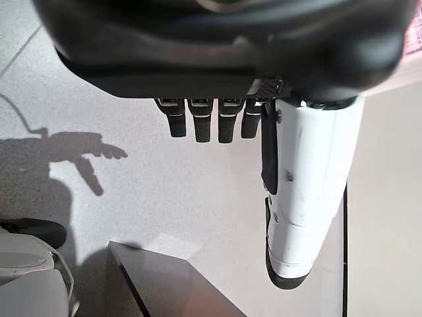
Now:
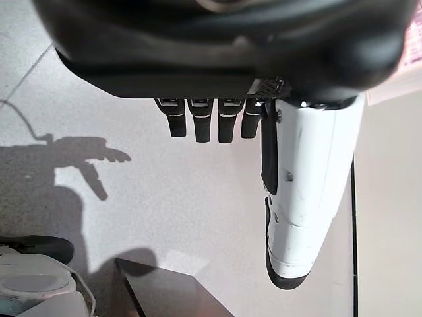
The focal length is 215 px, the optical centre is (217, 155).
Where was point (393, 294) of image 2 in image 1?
[380, 280]
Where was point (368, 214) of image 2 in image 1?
[359, 204]
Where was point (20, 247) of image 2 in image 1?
[13, 228]
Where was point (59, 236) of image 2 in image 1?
[51, 220]
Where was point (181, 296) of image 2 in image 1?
[173, 277]
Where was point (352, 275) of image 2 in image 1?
[342, 263]
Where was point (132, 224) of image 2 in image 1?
[126, 209]
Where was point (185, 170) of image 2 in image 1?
[179, 157]
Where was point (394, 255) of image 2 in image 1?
[383, 242]
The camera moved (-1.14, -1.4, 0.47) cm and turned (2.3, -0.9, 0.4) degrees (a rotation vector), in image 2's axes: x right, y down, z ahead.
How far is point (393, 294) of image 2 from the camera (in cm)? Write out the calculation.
Same point in image 1: (380, 280)
Lens distortion: small
Corrected for the turn = (380, 280) rotated by (-2.3, 0.9, -0.4) degrees = (390, 292)
Disparity in x = 390 - 393 = -3 px, too small to triangulate
Estimated depth ≈ 127.5 cm
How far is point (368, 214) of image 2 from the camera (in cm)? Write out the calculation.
Same point in image 1: (359, 204)
Lens distortion: small
Corrected for the turn = (359, 204) rotated by (-2.3, 0.9, -0.4) degrees = (366, 213)
Disparity in x = 366 - 368 = -2 px, too small to triangulate
Estimated depth ≈ 156.1 cm
